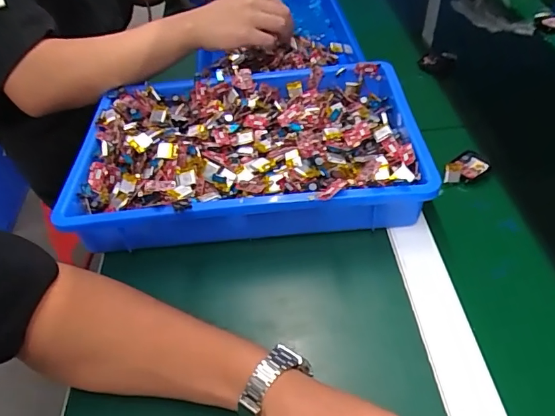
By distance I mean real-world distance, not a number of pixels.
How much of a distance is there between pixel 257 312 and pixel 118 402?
13.5 cm

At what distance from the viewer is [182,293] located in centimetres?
44.6

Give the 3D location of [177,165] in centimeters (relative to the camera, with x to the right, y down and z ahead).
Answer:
(-10.4, -4.4, 47.9)

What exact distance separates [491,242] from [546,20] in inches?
19.22

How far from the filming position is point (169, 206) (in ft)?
1.393

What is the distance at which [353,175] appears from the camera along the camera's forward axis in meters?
0.463

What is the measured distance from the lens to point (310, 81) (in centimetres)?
57.7

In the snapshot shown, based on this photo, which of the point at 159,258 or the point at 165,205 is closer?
the point at 165,205

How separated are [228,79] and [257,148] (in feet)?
0.413

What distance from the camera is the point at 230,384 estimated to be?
1.039 feet

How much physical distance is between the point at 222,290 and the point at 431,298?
0.705 feet

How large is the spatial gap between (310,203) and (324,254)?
6.0 cm

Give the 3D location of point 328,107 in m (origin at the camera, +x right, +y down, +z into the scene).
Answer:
(0.060, -0.118, 0.540)

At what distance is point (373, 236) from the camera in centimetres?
46.4

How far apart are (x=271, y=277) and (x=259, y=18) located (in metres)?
0.345

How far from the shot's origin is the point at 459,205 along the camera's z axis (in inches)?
19.86

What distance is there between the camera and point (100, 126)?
0.527 meters

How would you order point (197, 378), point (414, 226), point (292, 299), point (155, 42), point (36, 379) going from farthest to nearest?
point (155, 42) > point (36, 379) > point (414, 226) > point (292, 299) > point (197, 378)

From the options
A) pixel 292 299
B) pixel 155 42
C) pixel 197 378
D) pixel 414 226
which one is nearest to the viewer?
pixel 197 378

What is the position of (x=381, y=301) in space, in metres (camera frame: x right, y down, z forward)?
(0.092, 0.083, 0.407)

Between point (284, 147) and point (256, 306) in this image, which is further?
point (284, 147)

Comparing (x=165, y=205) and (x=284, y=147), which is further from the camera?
(x=284, y=147)

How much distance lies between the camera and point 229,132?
532mm
